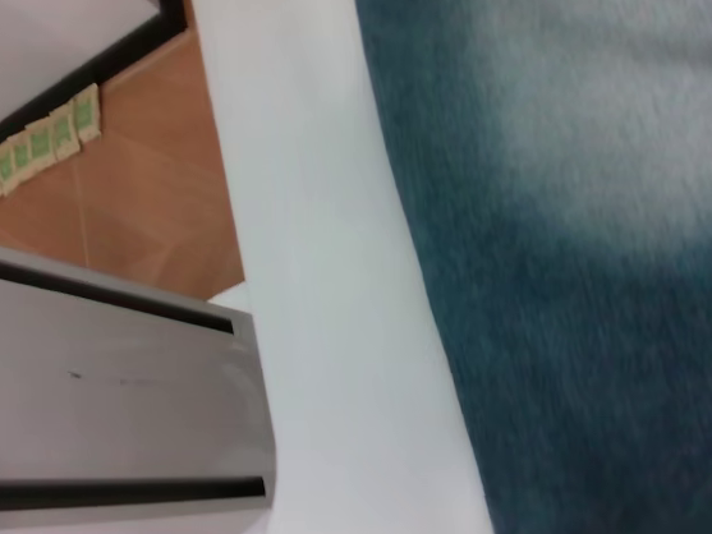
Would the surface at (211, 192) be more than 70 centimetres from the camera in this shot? Yep
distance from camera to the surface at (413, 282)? The distance from the camera to the surface at (413, 282) is 25.3 centimetres.
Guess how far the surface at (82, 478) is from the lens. Seen from the camera, the surface at (82, 478) lies at a depth of 49.8 centimetres.
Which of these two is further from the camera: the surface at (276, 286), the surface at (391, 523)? Ranking the surface at (276, 286) and the surface at (391, 523) by depth, the farther comes out as the surface at (276, 286).
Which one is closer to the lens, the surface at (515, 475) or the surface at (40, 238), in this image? Between the surface at (515, 475) and the surface at (40, 238), the one more in the foreground is the surface at (515, 475).
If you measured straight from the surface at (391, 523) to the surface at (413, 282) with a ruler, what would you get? A straight line from the surface at (391, 523) to the surface at (413, 282) would be 7.5 centimetres long.
